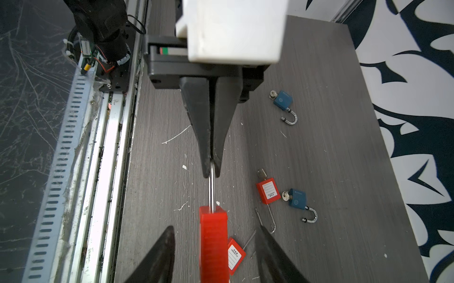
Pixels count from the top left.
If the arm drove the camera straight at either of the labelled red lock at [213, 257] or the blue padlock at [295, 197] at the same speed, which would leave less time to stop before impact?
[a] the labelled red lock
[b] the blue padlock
[a] the labelled red lock
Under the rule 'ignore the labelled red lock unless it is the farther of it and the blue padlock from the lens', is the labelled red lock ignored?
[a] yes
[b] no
[a] yes
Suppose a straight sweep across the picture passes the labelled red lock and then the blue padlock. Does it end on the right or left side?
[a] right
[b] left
[a] right
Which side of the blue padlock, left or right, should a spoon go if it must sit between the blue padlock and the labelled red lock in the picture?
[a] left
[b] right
[a] left
